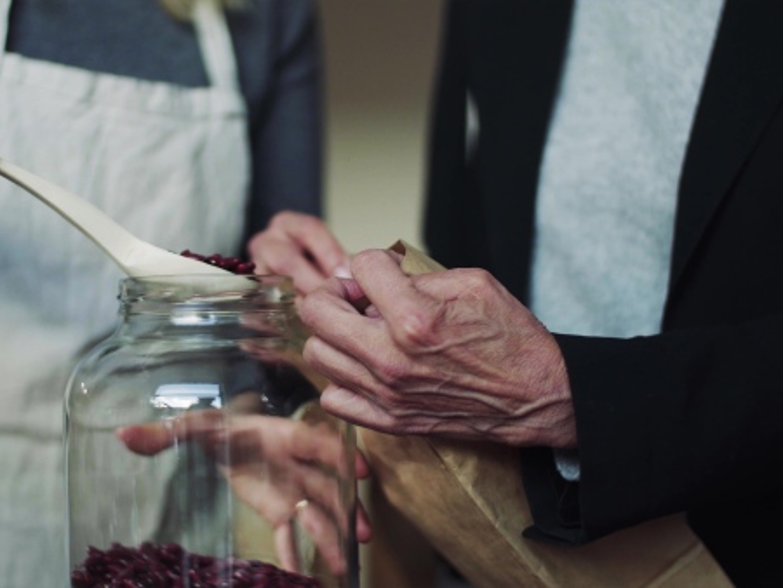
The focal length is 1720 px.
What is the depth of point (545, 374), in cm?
86.0
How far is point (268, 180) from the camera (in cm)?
121.5
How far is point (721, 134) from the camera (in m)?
1.025
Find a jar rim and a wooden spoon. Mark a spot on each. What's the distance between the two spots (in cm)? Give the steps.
Jar rim: pixel (207, 289), depth: about 91.9 cm
Wooden spoon: pixel (77, 214), depth: about 94.5 cm
Offset in the image plane: about 8.4 cm
Depth offset = 94.5 - 91.9 = 2.6 cm
Total distance = sqrt(offset in the image plane^2 + depth offset^2) = sqrt(8.4^2 + 2.6^2) = 8.8 cm
